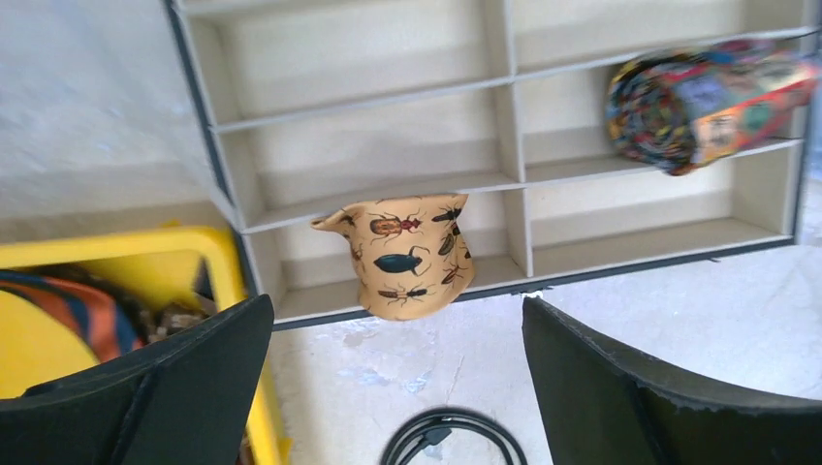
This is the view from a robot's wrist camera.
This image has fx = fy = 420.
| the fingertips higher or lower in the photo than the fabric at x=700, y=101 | lower |
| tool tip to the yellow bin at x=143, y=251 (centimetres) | 16.0 |
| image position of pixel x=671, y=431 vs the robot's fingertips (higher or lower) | lower |
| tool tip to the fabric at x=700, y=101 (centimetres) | 18.0 |
